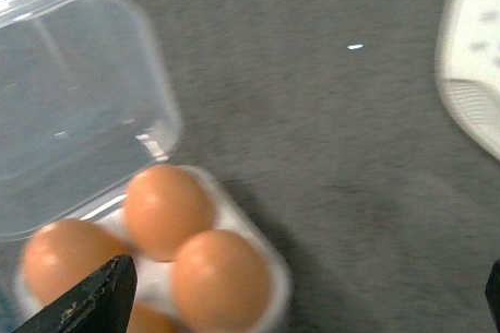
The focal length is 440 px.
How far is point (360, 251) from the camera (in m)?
0.231
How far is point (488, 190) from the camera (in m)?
0.247
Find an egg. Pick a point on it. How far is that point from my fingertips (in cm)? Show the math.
Where the fingertips would meet: at (303, 272), depth: about 10.0 cm
Egg: at (221, 275), depth: about 16.9 cm
Forward = object depth - fingertip depth = 16.9 - 10.0 = 6.9 cm
Right of the fingertips: about -2.7 cm
Down from the fingertips: about 1.7 cm
Distance = sqrt(forward^2 + right^2 + down^2) = sqrt(6.9^2 + (-2.7)^2 + 1.7^2) = 7.6 cm
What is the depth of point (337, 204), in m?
0.252
